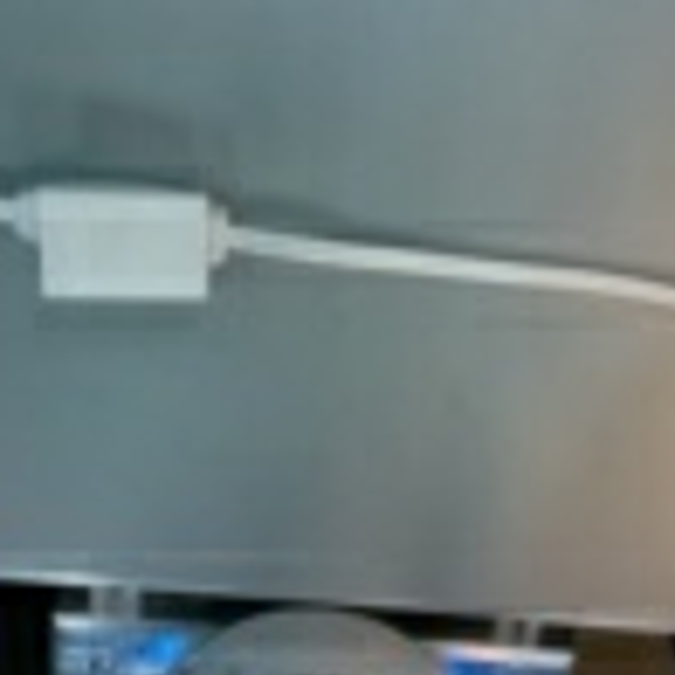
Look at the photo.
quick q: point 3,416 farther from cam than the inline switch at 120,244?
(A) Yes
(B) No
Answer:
A
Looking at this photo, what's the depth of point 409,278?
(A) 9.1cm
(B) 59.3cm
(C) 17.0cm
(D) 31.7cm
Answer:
D
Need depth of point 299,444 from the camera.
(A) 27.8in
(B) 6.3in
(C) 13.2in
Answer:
C
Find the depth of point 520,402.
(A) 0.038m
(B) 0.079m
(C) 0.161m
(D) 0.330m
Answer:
D
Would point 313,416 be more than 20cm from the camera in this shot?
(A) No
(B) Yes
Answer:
B
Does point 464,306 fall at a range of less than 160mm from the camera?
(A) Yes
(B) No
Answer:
B
